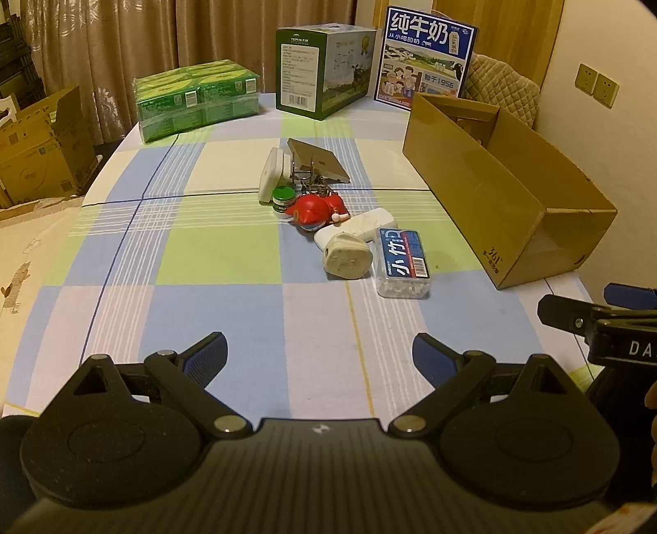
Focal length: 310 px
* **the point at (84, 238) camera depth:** 35.2cm
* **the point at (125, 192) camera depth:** 42.6cm
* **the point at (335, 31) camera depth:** 50.8cm
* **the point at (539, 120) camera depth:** 81.2cm
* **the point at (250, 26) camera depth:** 114.1cm
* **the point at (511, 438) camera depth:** 4.8cm
